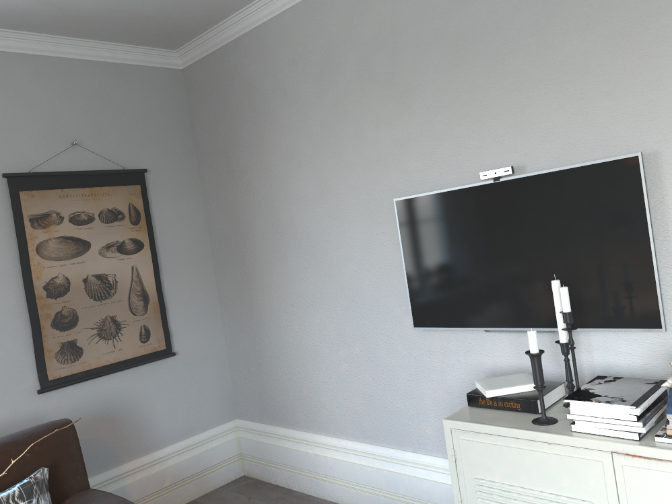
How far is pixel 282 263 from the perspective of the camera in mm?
3396

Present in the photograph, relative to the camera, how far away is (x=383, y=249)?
2864mm

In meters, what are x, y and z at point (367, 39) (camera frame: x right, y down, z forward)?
(0.15, -0.99, 2.77)

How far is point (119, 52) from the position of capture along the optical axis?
3.50 meters

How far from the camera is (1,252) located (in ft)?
9.86

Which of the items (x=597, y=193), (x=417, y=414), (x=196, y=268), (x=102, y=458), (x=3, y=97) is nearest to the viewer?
(x=597, y=193)

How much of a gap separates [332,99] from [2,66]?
5.65 feet

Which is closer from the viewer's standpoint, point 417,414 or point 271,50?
point 417,414

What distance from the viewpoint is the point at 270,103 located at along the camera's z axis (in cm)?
329

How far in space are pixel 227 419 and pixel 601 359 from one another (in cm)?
246

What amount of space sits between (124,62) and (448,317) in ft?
8.02

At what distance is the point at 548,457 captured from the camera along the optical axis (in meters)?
1.84

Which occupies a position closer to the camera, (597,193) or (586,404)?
(586,404)

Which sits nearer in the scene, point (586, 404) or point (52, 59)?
point (586, 404)

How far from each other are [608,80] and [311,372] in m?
2.10

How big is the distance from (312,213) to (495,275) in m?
1.12

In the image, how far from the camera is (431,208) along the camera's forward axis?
260 centimetres

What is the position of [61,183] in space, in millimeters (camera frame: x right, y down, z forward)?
(-1472, -368, 3195)

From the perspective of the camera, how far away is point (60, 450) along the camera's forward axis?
2543 millimetres

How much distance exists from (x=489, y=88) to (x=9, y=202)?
7.92ft

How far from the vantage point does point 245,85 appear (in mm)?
3422

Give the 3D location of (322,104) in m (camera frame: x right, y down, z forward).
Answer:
(-0.07, -0.75, 3.02)

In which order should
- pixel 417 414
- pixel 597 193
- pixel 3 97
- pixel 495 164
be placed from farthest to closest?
pixel 3 97
pixel 417 414
pixel 495 164
pixel 597 193
